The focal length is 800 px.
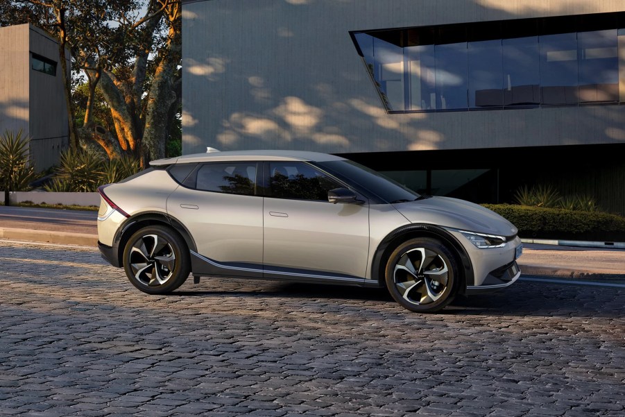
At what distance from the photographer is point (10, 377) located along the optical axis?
18.3ft

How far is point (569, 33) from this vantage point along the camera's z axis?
81.5ft

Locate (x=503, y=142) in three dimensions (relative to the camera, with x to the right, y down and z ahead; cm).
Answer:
(598, -206, 2509)

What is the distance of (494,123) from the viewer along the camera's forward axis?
2509 centimetres

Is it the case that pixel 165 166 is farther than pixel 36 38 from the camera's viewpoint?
No

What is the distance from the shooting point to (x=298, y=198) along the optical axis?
870 centimetres

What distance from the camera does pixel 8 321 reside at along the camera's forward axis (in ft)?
24.5

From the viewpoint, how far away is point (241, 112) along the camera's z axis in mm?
27547

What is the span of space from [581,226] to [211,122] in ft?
42.7

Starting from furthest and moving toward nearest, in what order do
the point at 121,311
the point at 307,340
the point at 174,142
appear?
the point at 174,142 > the point at 121,311 > the point at 307,340

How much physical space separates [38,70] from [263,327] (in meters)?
25.4

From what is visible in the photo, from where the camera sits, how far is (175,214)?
8961 mm

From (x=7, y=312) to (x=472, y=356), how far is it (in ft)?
14.9

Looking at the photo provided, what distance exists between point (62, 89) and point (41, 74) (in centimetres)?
272

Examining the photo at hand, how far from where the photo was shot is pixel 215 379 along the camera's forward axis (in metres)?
5.60

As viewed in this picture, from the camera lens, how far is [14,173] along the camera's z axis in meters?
24.2

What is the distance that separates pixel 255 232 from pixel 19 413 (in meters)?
4.22

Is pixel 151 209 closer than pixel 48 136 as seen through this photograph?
Yes

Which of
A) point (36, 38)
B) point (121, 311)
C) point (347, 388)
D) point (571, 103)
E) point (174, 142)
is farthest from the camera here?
point (174, 142)

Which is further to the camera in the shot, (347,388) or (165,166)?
(165,166)

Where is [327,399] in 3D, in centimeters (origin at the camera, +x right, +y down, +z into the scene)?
(10, 123, 516)

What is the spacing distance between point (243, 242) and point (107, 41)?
3070cm

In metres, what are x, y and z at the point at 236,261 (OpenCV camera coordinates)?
(-0.84, 0.59, 8.79)
